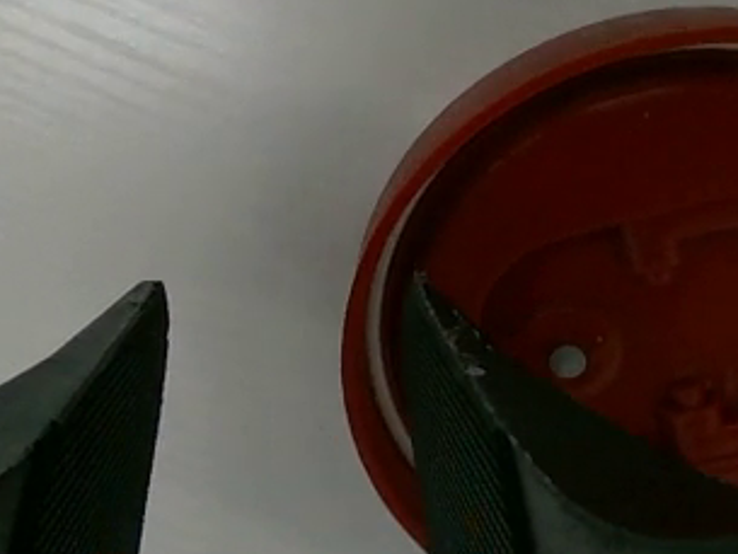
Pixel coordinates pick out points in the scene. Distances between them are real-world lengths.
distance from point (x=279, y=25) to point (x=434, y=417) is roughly 0.07 m
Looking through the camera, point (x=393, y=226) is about 0.16 m away.
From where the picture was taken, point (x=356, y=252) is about 0.18 m away.
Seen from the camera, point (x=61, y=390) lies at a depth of 0.10 m.
